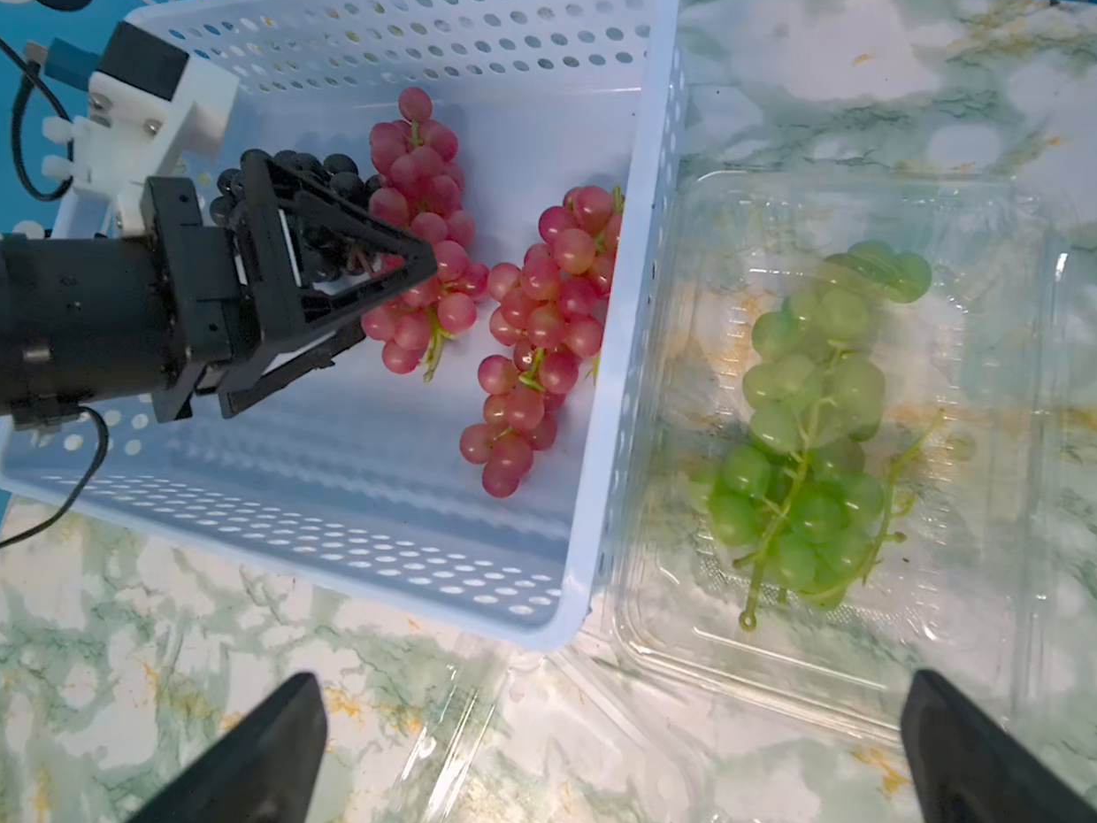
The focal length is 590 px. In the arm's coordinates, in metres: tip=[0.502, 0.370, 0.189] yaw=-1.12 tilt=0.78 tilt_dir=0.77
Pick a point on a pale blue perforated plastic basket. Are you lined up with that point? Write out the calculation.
Pale blue perforated plastic basket: at (451, 41)
Going straight down, the gripper lands at: (720, 604)
Gap right in the picture ≈ -0.120 m
Gap up in the picture ≈ 0.258 m
Picture right, in the arm's axes = (cos(yaw), sin(yaw)) = (cos(-1.12), sin(-1.12)) = (0.436, -0.900)
Picture up, in the arm's axes = (-sin(yaw), cos(yaw)) = (0.900, 0.436)
Move = gap right × picture right + gap up × picture up = -0.120 × (0.436, -0.900) + 0.258 × (0.900, 0.436) = (0.180, 0.220) m
Target = tip + move = (0.502, 0.370) + (0.180, 0.220) = (0.682, 0.590) m
Distance to move = √(0.180² + 0.220²) = 0.284 m
Lined up (within 0.02 m)? 0.284 ≥ 0.02, so no
